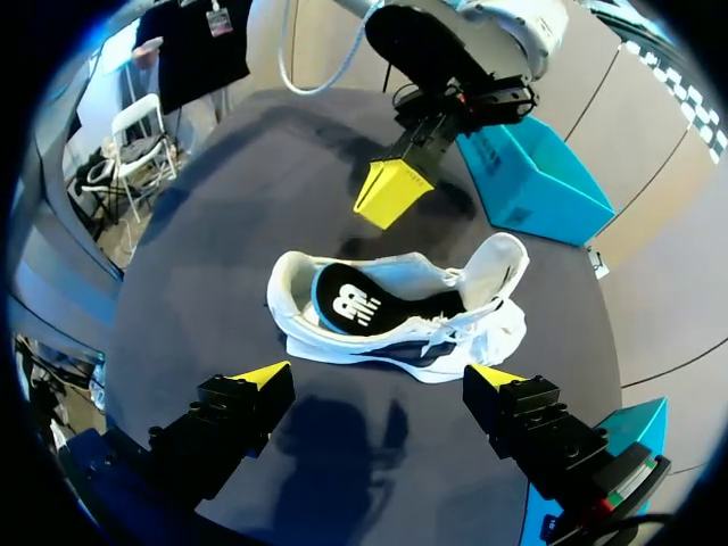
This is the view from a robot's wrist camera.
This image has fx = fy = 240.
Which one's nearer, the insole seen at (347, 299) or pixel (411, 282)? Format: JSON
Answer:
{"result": "insole seen at (347, 299)"}
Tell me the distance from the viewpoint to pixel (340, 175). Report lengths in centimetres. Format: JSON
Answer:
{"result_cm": 38.4}
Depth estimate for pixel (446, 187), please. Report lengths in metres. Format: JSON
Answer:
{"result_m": 0.418}
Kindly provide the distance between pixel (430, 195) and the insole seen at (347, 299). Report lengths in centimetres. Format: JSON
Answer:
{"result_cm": 28.7}
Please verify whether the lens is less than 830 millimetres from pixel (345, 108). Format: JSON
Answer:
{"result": true}
